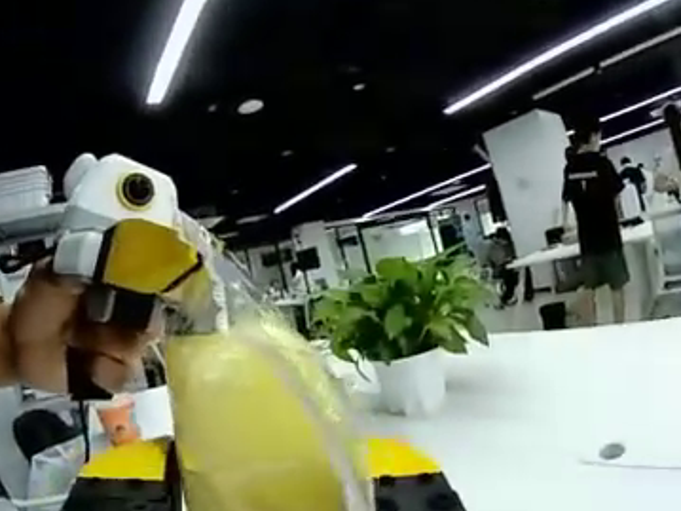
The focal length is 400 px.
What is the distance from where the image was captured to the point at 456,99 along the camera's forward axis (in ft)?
14.292

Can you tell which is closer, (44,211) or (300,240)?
(44,211)

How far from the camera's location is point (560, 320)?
127.57 inches

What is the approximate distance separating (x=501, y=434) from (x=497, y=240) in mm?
5527

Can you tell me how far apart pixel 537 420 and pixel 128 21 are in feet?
8.753

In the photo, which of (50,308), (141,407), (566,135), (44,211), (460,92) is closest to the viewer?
(50,308)

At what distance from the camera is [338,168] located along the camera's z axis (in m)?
5.661

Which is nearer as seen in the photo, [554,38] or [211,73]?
[211,73]

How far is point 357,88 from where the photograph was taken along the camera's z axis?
12.039 ft

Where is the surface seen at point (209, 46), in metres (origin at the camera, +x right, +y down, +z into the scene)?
(-0.861, -1.494, 2.442)

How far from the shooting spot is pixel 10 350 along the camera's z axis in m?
0.210

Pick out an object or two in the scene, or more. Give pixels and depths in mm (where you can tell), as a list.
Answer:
- yellow silicone block (249, 443)
- potted plant (401, 320): 704 mm

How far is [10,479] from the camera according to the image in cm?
84.3

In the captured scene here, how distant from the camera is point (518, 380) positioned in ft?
2.545

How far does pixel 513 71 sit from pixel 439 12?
1.464 metres

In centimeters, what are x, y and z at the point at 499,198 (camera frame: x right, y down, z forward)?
(251.5, -87.5, 586.2)

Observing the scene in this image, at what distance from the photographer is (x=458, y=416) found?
2.277ft
